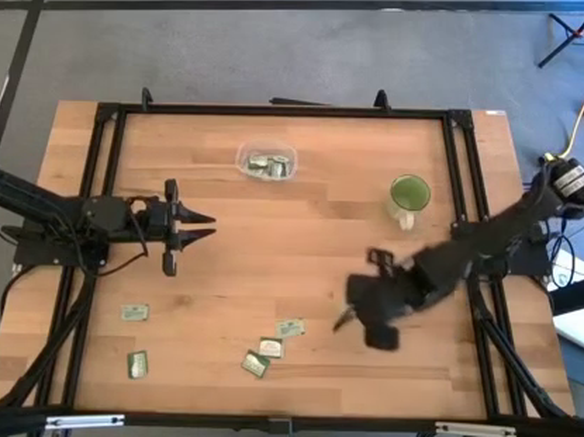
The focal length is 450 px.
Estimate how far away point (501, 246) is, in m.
0.884
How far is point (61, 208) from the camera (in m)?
0.812
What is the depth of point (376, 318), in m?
0.698
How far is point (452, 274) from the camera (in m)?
0.666
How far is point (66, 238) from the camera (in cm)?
90.2
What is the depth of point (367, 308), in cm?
70.6
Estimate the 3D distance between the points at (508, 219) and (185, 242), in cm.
56.1
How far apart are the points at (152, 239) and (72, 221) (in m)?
0.147
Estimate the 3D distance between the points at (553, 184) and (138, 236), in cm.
70.6
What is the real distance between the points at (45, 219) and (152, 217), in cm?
26.1
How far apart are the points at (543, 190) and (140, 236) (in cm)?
67.1
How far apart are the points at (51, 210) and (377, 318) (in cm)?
59.4
